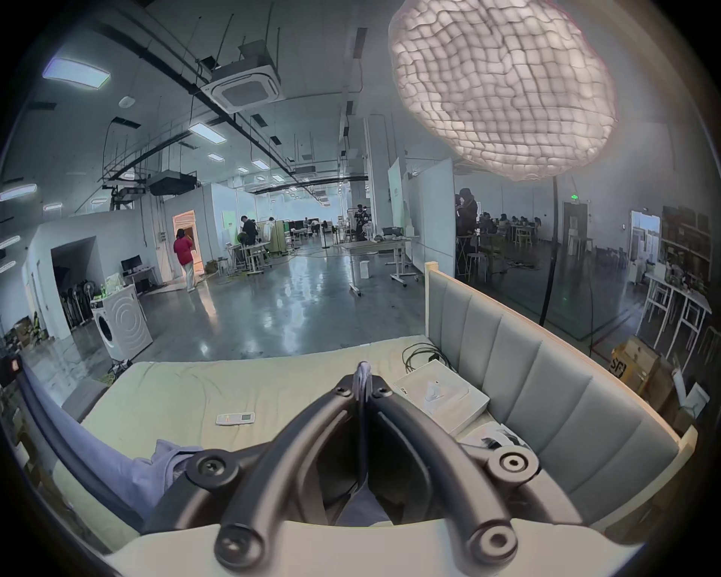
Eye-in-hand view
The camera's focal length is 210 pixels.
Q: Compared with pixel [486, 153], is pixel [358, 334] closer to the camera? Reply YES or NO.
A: NO
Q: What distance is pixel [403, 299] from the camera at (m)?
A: The camera sees pixel [403, 299] at a depth of 2.87m.
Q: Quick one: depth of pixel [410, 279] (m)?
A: The distance between the lens and pixel [410, 279] is 3.65m.
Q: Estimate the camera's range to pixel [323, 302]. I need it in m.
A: Pixel [323, 302] has a depth from the camera of 3.01m.
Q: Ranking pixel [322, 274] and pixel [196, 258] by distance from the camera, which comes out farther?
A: Of the pair pixel [322, 274] and pixel [196, 258], the one farther out is pixel [196, 258].
